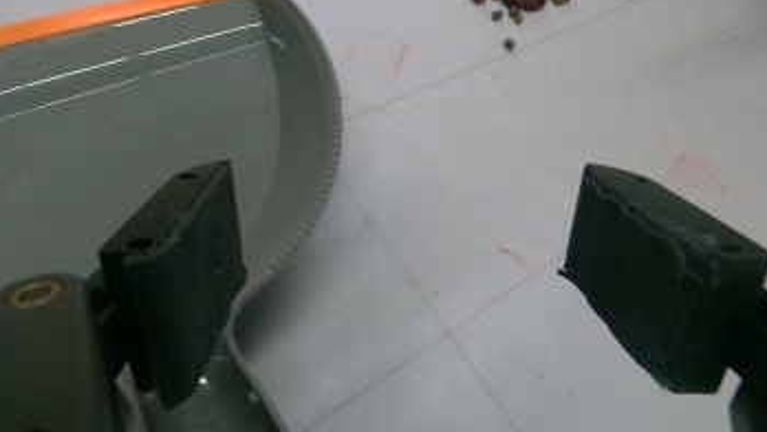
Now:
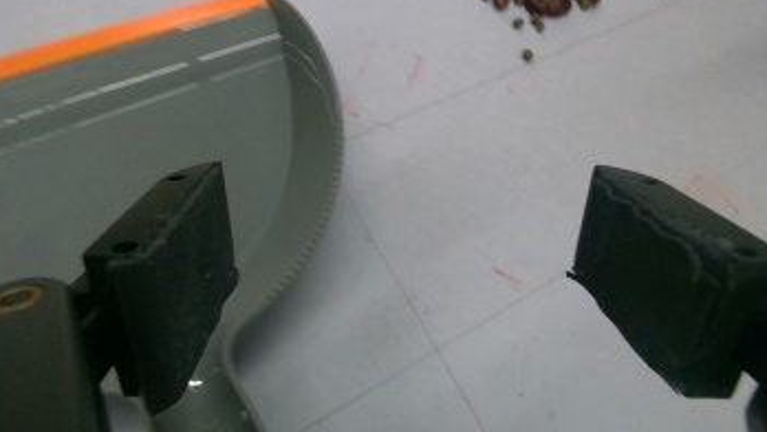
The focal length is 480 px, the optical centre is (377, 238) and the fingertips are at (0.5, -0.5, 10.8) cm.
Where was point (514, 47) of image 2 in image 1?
[496, 37]
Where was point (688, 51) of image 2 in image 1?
[658, 43]
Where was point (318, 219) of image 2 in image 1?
[314, 201]
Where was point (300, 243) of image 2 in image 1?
[295, 225]
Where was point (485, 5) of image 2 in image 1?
out of view
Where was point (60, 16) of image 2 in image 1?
out of view
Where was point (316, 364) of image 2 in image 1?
[321, 353]
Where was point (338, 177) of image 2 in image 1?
[336, 160]
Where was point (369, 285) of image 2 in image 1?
[370, 268]
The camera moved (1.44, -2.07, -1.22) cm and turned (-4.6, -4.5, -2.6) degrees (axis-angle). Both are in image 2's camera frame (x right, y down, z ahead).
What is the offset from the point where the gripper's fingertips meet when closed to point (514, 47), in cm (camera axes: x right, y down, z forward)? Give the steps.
Match in image 1: (496, 37)
Lens distortion: small
Corrected for the turn = (496, 37) rotated by (4.6, 4.5, 2.6) degrees = (553, -9)
Shift in y = -9 − 47 = -56 px
Pixels from centre = -9 − 238 = -247 px
Depth = (focal length × move down − pixels from centre × move ahead) / shift = (480 × (-2.07) − (-247) × (-1.22)) / (-56) = (-993.6 − 301.34) / (-56) = -1294.94 / (-56) = 23.1 cm
Right of the camera = (x − centre x) × depth / focal length = (514 − 377) × 23.1 / 480 = 6.6 cm
Down from the camera = (y − centre y) × depth / focal length = (47 − 238) × 23.1 / 480 = -9.2 cm
From the fingertips = (right, down, depth) − fingertips = (6.6, -9.2, 23.1) − (0.5, -0.5, 10.8) = (6.1, -8.7, 12.3) cm
Would closing now pinch that exact spot? no
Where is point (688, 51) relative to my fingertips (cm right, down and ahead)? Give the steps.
Match in image 1: (658, 43)
Lens distortion: small
Corrected for the turn = (658, 43) rotated by (4.6, 4.5, 2.6) degrees = (734, 0)
Shift in y = 0 − 51 = -51 px
Pixels from centre = 0 − 238 = -238 px
Depth = (focal length × move down − pixels from centre × move ahead) / shift = (480 × (-2.07) − (-238) × (-1.22)) / (-51) = (-993.6 − 290.36) / (-51) = -1283.96 / (-51) = 25.2 cm
Right of the camera ≈ 16.6 cm
Down from the camera ≈ -9.9 cm
From the fingertips = (right, down, depth) − fingertips = (16.6, -9.9, 25.2) − (0.5, -0.5, 10.8) = (16.1, -9.4, 14.4) cm
Would closing now pinch that exact spot? no
